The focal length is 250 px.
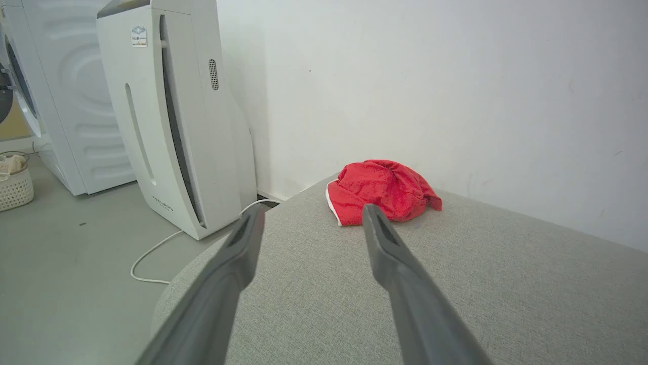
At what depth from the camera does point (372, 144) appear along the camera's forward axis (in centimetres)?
76.8

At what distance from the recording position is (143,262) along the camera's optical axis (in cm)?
82.8

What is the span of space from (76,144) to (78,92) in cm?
23.0

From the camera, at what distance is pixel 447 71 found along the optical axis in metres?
0.582

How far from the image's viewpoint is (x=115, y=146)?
1.186 meters

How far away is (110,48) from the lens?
0.745 metres

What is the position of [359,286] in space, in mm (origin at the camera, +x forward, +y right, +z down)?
(284, 40, 107)

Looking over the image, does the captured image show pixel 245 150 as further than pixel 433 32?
Yes

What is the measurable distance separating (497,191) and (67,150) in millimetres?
1659

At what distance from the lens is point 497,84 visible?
1.754 feet

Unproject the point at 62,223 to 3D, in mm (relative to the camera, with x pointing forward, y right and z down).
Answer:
(998, -1115, 127)

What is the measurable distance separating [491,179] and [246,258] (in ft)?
2.278

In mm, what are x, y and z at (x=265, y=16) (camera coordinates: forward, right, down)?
(820, -198, -598)

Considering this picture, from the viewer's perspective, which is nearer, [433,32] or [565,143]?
[565,143]

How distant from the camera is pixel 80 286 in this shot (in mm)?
723

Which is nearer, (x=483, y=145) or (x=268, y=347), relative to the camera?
(x=268, y=347)

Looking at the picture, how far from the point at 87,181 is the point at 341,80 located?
1296mm

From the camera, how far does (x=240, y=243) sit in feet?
0.276

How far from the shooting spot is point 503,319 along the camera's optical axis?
24.1cm

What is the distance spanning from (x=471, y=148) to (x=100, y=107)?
149.5cm

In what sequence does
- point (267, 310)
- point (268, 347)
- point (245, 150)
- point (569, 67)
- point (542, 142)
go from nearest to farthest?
point (268, 347) → point (267, 310) → point (569, 67) → point (542, 142) → point (245, 150)

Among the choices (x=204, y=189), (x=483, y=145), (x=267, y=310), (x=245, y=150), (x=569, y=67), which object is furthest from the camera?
(x=245, y=150)

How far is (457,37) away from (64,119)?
4.907 ft
